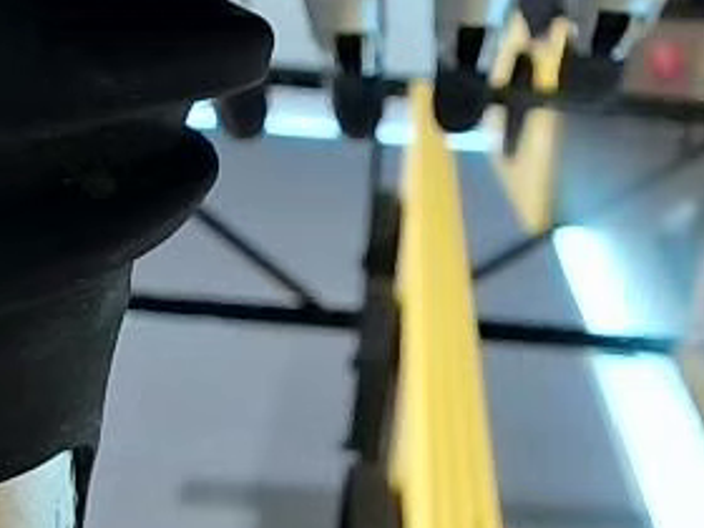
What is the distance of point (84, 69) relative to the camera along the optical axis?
0.05 m

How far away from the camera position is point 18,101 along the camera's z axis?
0.05 meters

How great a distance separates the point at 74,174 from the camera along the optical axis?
63 millimetres

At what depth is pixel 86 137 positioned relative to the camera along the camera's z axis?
64mm

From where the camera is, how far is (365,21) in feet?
0.52

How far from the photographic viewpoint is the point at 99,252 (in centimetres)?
6.3

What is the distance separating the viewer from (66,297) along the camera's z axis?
66 mm
